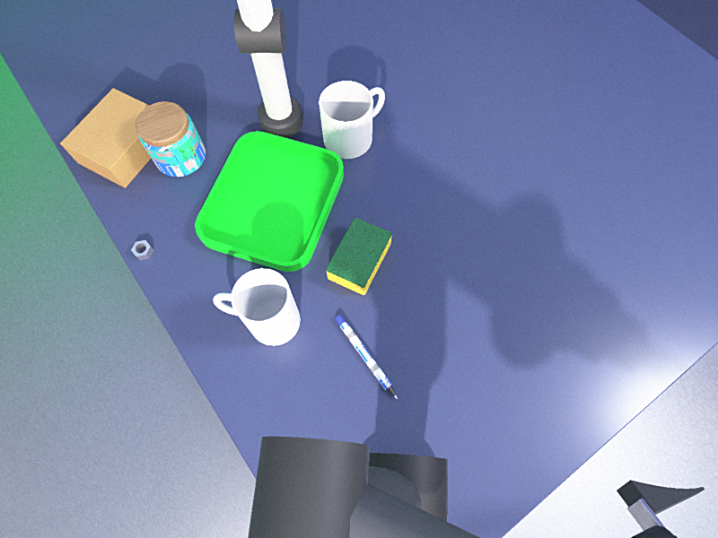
**Question:** i need the depth for the nut seen at [140, 246]
**Answer:** The nut seen at [140, 246] has a depth from the camera of 77.3 centimeters.

**Question:** i need the depth for the mug seen at [348, 108]
**Answer:** The mug seen at [348, 108] has a depth from the camera of 84.5 centimeters.

**Question:** i need the depth for the sponge seen at [359, 255]
**Answer:** The sponge seen at [359, 255] has a depth from the camera of 73.0 centimeters.

